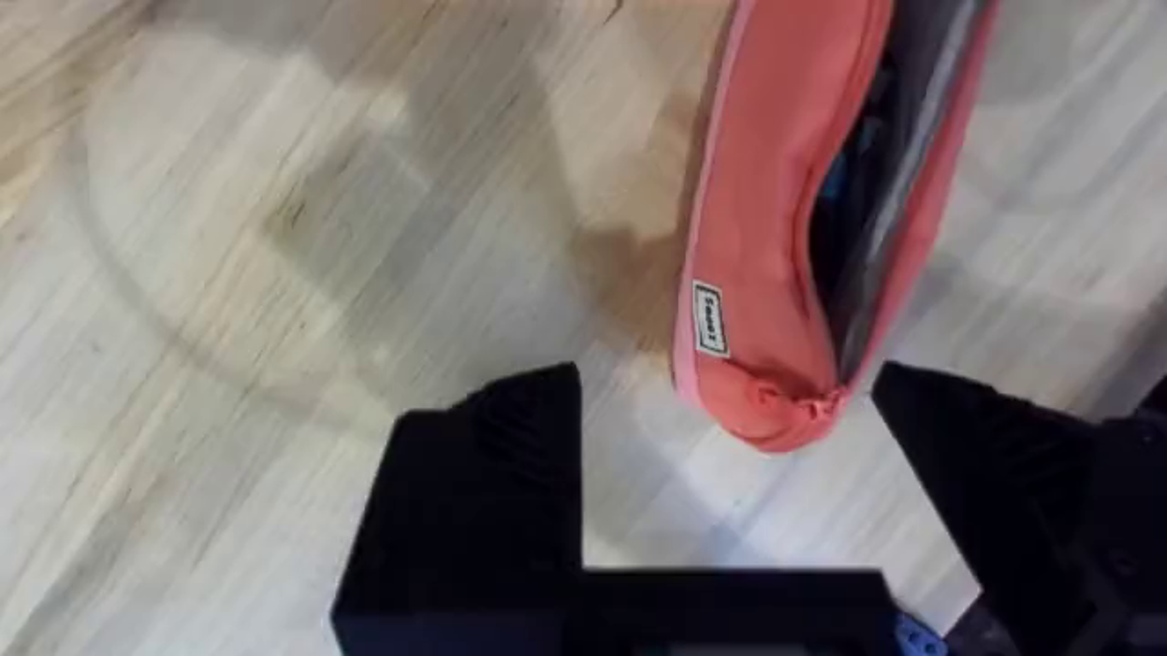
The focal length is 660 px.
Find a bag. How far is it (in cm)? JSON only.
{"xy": [845, 99], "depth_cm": 25.0}
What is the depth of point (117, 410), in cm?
29.2
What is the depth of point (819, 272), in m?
0.30
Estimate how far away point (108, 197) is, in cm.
26.9
